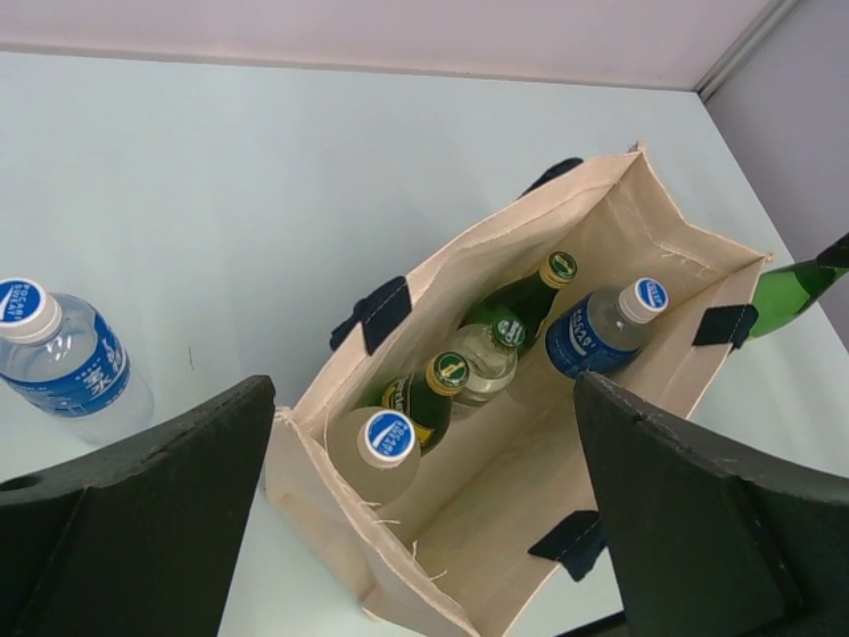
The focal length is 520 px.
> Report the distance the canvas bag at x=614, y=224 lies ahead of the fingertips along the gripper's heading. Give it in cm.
I'd say 24.4 centimeters.
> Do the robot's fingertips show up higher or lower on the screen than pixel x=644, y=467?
In the 2D image, the robot's fingertips appear higher than pixel x=644, y=467.
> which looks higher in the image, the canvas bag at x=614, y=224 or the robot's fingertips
In the image, the canvas bag at x=614, y=224 appears higher than the robot's fingertips.
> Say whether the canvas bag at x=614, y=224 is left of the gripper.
no
